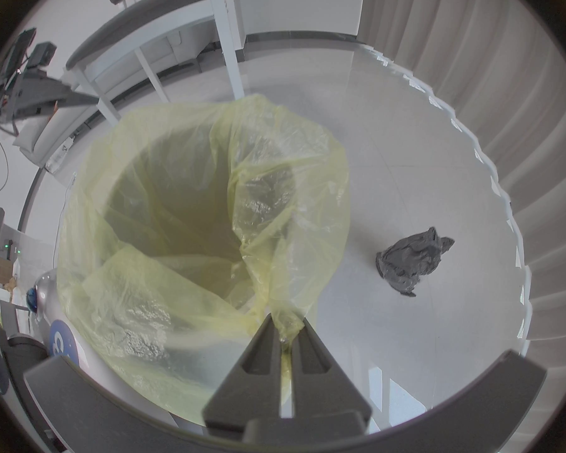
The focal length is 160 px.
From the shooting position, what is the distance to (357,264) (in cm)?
32.5

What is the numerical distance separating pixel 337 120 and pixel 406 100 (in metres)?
0.53

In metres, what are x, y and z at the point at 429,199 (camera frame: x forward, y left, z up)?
(0.371, -0.428, 0.080)

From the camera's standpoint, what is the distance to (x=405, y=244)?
0.728 feet

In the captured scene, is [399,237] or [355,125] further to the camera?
[355,125]

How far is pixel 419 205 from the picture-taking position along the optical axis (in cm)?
36.6

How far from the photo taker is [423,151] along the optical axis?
43.9 cm

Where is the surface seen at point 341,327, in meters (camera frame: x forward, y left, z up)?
(0.282, -0.116, -0.201)

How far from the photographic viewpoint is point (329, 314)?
11.54 inches

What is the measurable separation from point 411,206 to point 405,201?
21 mm

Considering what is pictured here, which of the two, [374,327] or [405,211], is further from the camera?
[405,211]

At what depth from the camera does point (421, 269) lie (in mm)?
186

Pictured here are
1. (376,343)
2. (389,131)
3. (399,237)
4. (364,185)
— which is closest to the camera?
(376,343)

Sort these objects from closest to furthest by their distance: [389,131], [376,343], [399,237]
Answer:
[376,343] < [399,237] < [389,131]

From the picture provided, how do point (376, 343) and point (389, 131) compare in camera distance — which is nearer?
point (376, 343)

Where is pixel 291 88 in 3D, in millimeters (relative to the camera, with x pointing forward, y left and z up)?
(584, -36, 604)

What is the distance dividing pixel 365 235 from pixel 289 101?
1.862 ft

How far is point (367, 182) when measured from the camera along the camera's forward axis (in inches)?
15.53

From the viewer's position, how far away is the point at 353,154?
43.0 cm

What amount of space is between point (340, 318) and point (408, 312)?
16.4 cm

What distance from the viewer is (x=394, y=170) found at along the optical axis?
1.339 feet

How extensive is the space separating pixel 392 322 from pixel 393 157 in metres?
0.46

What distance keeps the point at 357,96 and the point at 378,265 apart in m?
0.71
